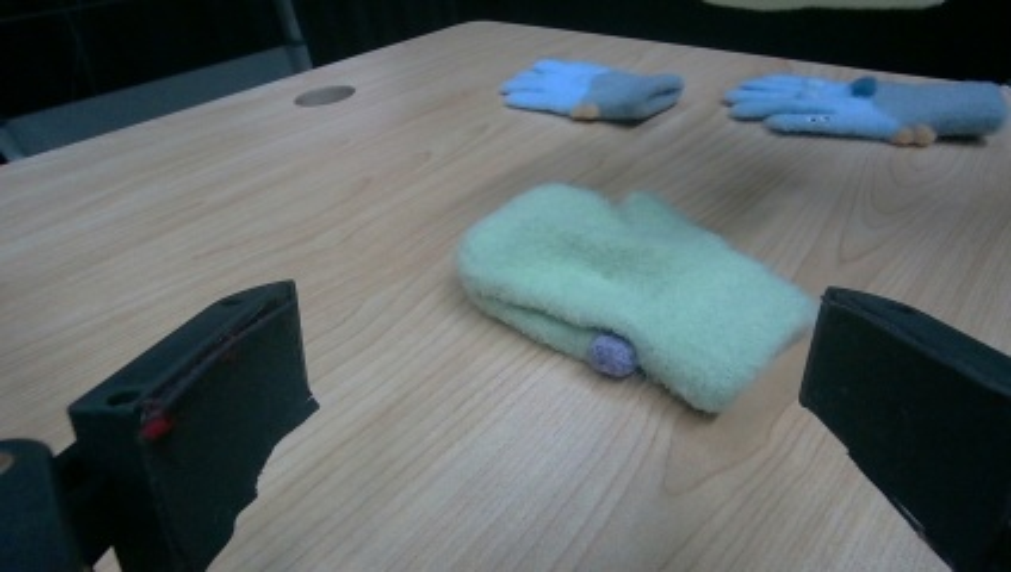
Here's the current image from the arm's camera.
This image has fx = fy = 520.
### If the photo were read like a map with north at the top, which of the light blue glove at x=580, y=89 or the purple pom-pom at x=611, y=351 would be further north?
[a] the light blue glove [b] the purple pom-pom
[a]

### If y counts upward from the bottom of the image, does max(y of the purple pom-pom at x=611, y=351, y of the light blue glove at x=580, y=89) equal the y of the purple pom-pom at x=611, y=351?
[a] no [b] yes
[a]

